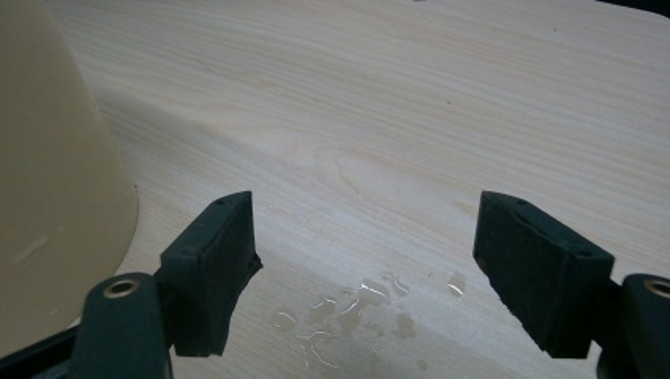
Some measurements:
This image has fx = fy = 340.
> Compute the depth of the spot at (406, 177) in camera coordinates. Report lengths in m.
About 0.190 metres.
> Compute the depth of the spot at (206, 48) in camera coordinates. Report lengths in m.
About 0.265 metres.
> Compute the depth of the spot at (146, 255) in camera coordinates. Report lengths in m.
About 0.154 metres.
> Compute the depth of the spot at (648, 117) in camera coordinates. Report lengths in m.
About 0.235 metres.
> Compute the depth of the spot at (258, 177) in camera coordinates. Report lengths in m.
About 0.185 metres.
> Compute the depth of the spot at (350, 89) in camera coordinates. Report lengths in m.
About 0.240 metres.
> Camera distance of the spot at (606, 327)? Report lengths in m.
About 0.065 metres.
